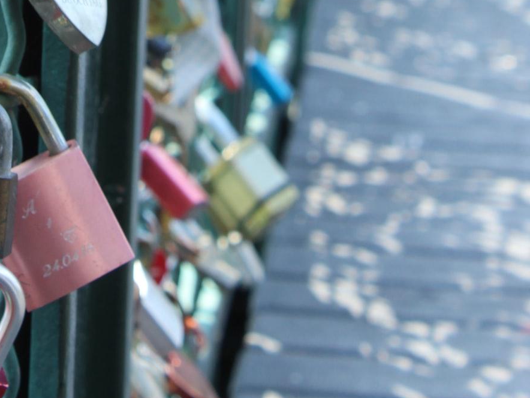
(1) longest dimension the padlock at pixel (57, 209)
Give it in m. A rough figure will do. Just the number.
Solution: 0.08
